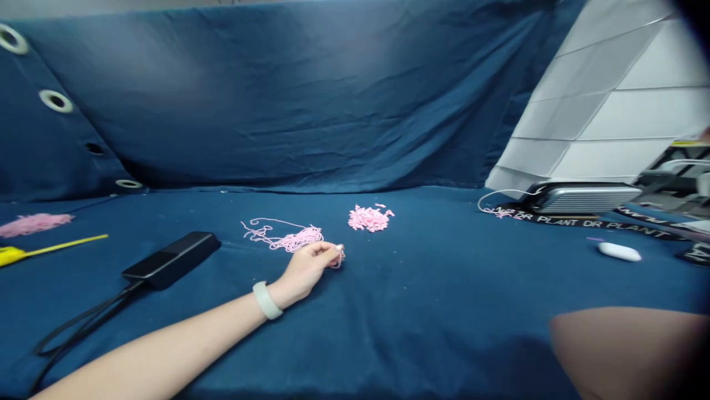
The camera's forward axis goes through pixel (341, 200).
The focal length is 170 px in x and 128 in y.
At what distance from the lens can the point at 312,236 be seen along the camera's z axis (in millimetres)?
415

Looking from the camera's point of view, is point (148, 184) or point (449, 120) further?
point (148, 184)

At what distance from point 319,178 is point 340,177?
85 millimetres

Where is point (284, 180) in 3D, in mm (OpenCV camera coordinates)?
(-238, -109, 734)

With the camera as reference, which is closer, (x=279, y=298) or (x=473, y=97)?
(x=279, y=298)

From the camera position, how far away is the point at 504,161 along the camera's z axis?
633 mm

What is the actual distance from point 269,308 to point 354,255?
183mm

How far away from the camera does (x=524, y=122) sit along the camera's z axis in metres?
0.536

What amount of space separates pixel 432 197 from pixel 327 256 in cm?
53.3

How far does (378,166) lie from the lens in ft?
2.153

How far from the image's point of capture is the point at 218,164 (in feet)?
2.148

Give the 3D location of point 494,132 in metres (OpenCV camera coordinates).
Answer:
(0.519, -0.303, 0.589)

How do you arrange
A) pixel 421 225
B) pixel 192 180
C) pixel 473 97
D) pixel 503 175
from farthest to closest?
pixel 192 180 → pixel 503 175 → pixel 473 97 → pixel 421 225

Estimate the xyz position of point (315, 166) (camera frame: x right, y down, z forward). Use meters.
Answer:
(-0.100, -0.168, 0.679)

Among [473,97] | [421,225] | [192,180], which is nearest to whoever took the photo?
[421,225]

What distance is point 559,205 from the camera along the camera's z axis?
18.07 inches

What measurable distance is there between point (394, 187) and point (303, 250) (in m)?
0.533

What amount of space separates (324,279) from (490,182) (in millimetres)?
799

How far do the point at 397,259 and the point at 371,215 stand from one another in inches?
6.97

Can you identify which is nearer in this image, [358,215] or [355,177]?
[358,215]

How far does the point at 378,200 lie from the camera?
0.623 metres

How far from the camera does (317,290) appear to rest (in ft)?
0.911

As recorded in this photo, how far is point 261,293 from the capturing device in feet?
0.747
